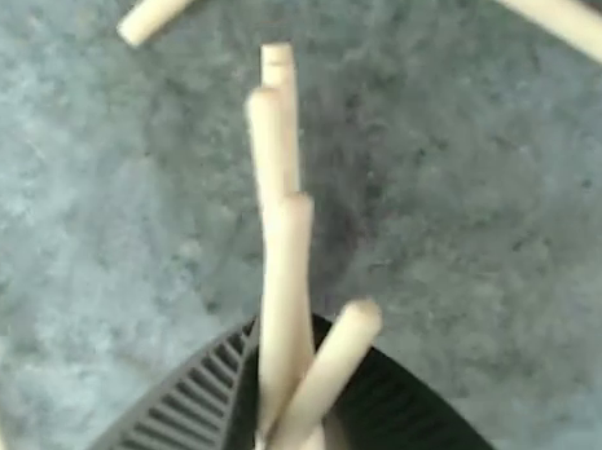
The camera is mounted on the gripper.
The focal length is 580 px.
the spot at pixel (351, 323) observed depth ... 9.6 centimetres
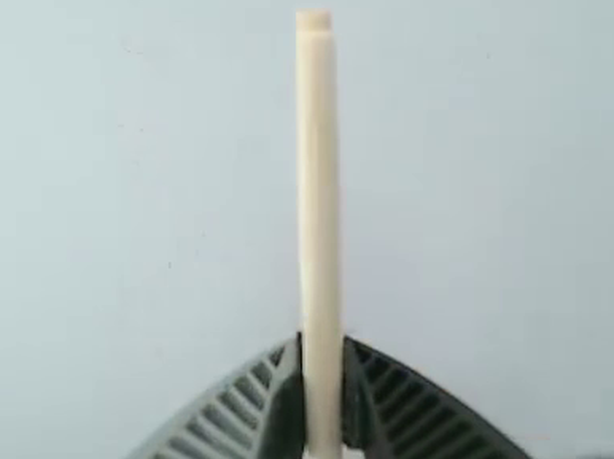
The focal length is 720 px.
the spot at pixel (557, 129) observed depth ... 37.0 centimetres
